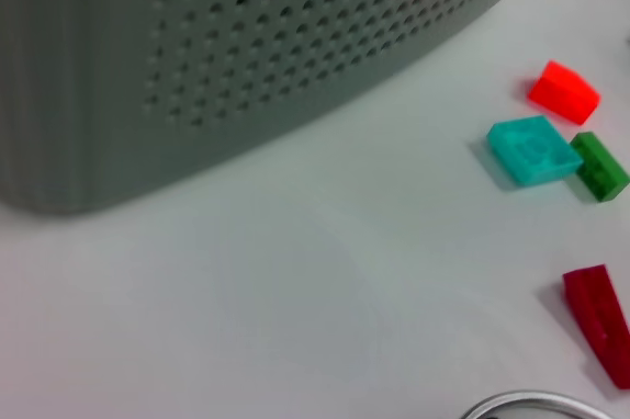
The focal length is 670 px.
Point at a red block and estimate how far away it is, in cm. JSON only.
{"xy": [560, 89], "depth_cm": 35.0}
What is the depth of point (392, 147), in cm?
31.5
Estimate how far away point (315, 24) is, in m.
0.24
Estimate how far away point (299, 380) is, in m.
0.23
